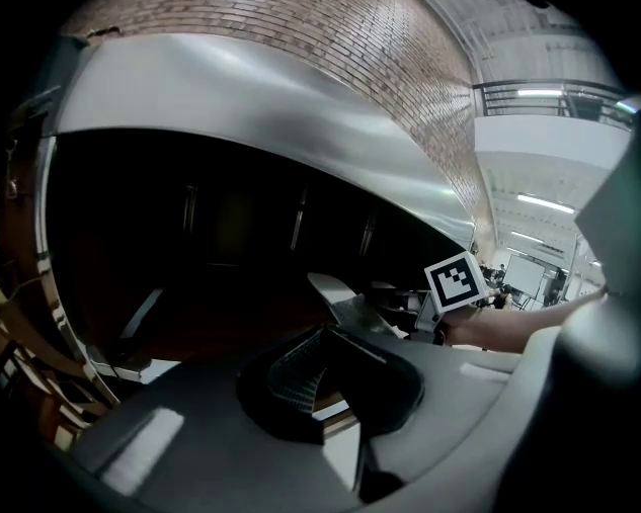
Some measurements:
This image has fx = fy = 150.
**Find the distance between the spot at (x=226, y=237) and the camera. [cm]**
about 44.2cm

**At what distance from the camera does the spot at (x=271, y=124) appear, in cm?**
about 7.5cm

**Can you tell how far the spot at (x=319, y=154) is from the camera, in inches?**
about 3.7in

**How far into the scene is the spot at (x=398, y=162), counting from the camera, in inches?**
about 5.0in

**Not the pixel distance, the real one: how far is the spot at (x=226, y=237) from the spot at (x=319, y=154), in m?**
about 0.459m

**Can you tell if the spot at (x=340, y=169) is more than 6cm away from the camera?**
yep

